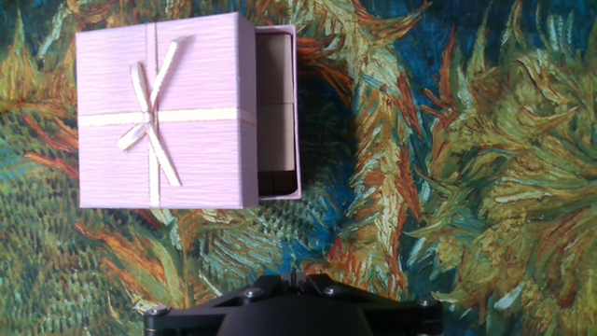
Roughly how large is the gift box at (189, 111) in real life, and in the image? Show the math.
Real span ~ 18.5 cm
Edges: (79, 116), (296, 108)
Apparent span = sqrt((296 - 79)**2 + (116 - 108)**2) = 217 px
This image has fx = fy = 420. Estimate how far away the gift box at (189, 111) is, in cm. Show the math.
Depth = focal length * real span / apparent span = 420 * 18.5 / 217 = 35.8 cm
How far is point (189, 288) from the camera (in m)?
0.429
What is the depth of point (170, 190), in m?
0.343
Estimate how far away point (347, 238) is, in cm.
42.7
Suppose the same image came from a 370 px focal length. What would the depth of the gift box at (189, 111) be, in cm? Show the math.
Depth = focal length * real span / apparent span = 370 * 18.5 / 217 = 31.5 cm
